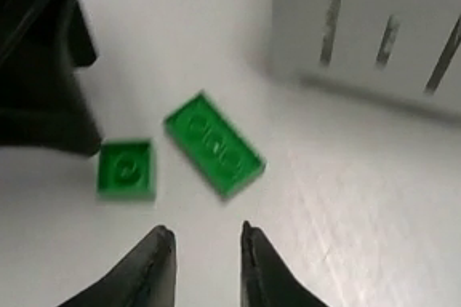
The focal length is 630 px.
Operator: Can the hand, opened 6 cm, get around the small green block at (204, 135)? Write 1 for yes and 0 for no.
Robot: 1
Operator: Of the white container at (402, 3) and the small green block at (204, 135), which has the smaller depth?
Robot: The white container is closest.
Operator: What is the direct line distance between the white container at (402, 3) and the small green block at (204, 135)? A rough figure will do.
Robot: About 15 cm.
